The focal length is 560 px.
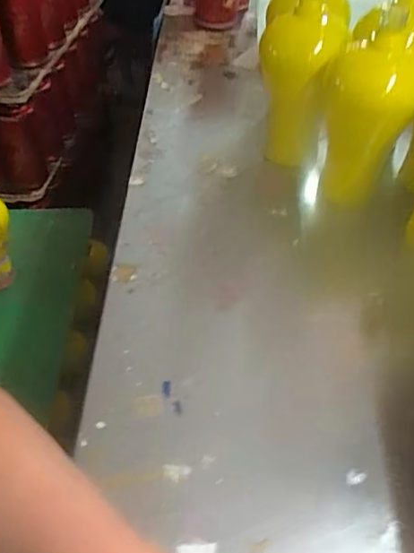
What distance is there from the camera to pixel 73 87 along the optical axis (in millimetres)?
1318

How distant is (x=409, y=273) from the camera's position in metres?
0.652

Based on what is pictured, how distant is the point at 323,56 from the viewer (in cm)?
67.7

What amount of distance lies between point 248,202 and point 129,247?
16.7 cm

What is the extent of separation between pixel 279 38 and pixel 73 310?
62.3 cm

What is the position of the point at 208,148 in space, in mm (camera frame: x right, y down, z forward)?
(0, -175, 791)

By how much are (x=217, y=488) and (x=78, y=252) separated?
78.3cm

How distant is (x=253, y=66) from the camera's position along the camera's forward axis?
1.008 meters

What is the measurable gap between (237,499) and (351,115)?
1.411 feet

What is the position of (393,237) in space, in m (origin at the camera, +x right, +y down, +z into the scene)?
(0.213, -0.043, 0.668)

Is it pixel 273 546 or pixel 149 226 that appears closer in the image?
pixel 273 546

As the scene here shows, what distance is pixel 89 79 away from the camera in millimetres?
1343

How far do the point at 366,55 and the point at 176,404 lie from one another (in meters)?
0.408

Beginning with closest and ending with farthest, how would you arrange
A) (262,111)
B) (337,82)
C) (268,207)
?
(337,82) < (268,207) < (262,111)

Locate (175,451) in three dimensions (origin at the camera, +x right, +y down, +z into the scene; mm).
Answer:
(-26, 143, 449)

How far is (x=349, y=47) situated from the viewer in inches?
25.19

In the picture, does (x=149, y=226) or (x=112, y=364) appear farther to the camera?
(x=149, y=226)

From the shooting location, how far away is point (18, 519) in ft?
0.913

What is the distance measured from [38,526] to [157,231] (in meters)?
0.419

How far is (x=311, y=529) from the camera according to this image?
1.345 feet

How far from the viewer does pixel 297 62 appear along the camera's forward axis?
0.674 metres

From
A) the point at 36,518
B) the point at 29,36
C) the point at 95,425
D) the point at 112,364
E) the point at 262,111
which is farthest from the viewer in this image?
the point at 29,36

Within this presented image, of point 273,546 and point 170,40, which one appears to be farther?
point 170,40
